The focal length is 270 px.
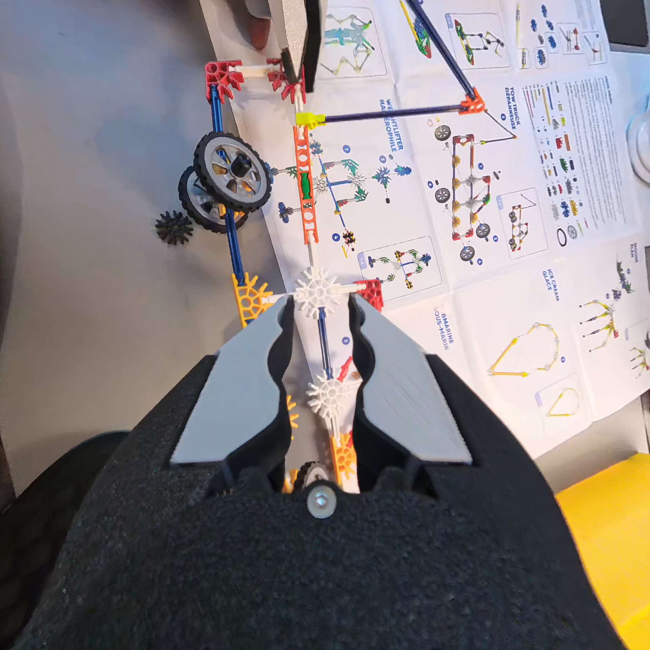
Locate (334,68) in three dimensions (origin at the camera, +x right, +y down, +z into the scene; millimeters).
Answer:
(8, -209, 222)

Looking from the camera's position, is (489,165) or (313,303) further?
(489,165)

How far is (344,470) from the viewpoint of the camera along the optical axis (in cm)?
21.5

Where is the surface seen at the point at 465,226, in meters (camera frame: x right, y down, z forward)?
(0.133, -0.093, 0.258)

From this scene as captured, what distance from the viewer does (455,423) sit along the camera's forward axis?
7.1 cm

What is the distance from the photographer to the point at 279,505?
0.167 ft

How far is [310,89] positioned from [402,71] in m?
0.111

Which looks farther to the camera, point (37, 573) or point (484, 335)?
point (484, 335)

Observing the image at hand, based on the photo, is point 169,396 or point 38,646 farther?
point 169,396

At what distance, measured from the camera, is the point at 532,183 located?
11.04 inches

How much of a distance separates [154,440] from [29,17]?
275mm

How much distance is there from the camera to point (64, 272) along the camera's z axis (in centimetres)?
17.1

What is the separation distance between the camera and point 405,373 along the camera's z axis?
0.086 metres

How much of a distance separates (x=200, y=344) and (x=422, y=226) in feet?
0.688

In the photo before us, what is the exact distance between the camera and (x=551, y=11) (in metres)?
0.287

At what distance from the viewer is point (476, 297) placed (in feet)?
0.856

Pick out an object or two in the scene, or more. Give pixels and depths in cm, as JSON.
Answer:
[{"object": "loose black connector", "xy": [173, 226], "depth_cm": 18.8}, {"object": "white snowflake connector", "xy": [318, 292], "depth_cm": 17.2}, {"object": "instruction sheet", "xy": [492, 281], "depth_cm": 26.7}, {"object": "blue rod", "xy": [323, 337], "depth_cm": 19.5}]
